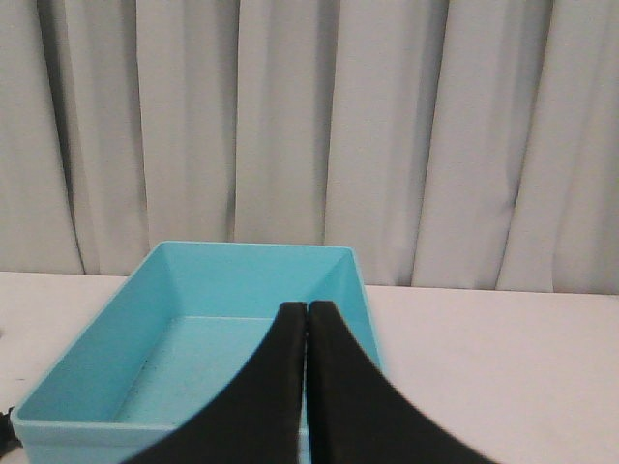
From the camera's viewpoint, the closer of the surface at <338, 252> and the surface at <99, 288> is the surface at <338, 252>.
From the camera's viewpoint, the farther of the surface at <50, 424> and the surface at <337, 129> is the surface at <337, 129>.
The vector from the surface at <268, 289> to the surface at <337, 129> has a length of 22.1 centimetres.
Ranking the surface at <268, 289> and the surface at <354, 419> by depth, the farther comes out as the surface at <268, 289>.
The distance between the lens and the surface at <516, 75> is 58.8 centimetres.
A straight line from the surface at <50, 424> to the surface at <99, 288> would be 42.6 centimetres long.
